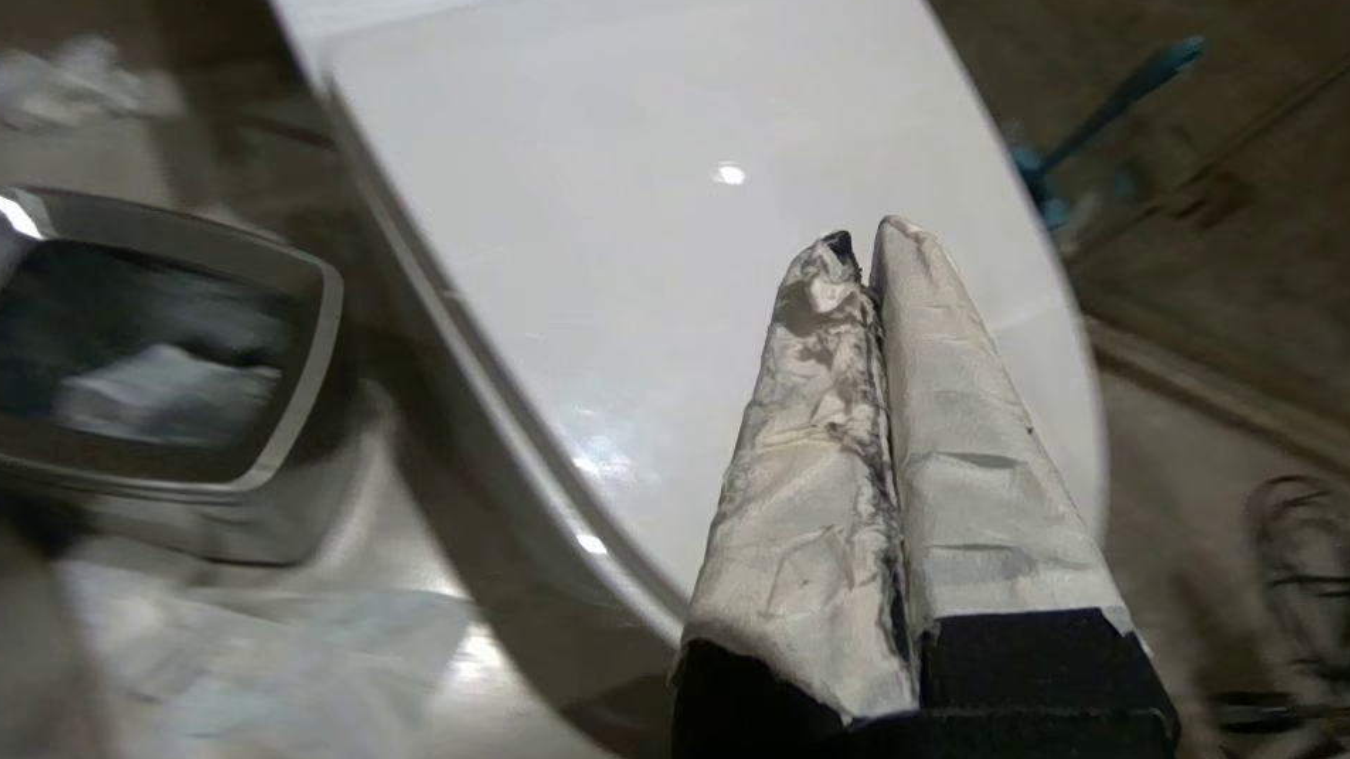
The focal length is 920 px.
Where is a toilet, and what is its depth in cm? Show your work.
Pixel: (633, 70)
Edges: (396, 270), (945, 40)
Size in the image = √((945 - 396)² + (270 - 40)²) = 595 px
True size ≈ 39.6 cm
Distance from the camera = focal length · true size / size in the image = 920 · 39.6 / 595 = 61.2 cm
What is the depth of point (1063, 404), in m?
0.572
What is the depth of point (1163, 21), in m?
0.838
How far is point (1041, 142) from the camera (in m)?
1.008
